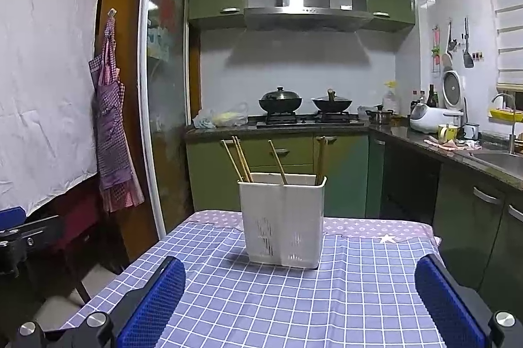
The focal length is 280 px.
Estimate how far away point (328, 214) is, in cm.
209.9
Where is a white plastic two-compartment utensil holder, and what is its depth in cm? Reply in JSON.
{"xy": [282, 217], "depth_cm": 46.7}
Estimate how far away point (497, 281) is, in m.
0.703
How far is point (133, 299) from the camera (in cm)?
7.9
